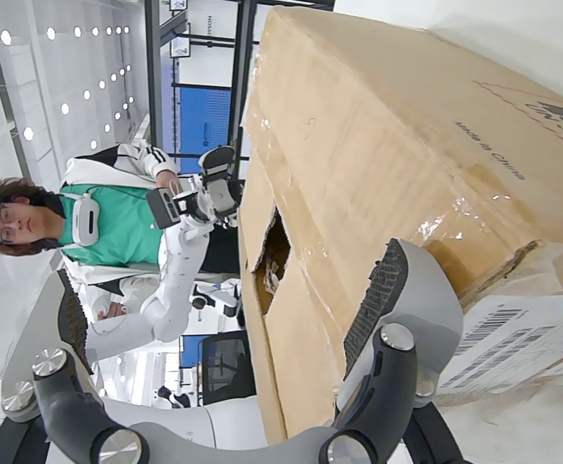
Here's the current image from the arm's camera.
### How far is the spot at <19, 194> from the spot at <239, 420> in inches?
36.7

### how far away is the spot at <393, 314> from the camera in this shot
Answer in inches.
3.3

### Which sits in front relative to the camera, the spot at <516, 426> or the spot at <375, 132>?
spot at <375, 132>

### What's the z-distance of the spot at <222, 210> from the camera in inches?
20.7

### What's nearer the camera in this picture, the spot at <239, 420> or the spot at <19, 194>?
spot at <239, 420>

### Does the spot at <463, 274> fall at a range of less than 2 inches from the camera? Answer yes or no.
no

